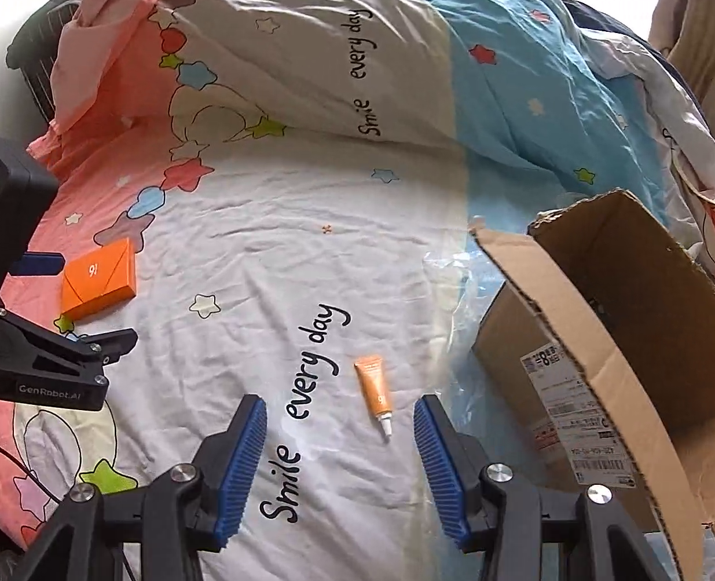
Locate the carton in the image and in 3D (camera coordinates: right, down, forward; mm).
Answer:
(627, 335), at (298, 43, 305)

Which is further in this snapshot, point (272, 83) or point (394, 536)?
point (272, 83)

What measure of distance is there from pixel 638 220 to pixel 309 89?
430 mm

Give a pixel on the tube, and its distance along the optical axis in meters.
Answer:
(376, 384), 0.302 meters

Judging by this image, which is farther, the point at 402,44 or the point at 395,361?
the point at 402,44

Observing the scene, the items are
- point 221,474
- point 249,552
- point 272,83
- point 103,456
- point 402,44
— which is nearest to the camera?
point 221,474

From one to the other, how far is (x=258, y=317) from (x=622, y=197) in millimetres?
373

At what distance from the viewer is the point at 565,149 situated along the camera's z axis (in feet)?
1.357

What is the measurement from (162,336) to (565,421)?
1.234ft

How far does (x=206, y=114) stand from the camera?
0.517m

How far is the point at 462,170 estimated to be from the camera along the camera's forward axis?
47.8cm

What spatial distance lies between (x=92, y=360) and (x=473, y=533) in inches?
7.55

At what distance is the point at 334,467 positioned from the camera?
0.267 meters

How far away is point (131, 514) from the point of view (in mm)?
58

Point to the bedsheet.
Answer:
(280, 219)

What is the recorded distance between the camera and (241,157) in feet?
1.566

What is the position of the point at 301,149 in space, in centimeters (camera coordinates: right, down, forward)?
(-7.9, -20.6, 48.6)

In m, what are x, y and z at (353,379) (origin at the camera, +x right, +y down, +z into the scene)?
(-0.003, 0.079, 0.310)

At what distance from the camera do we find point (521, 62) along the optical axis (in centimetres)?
36.3

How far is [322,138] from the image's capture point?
50.3 centimetres
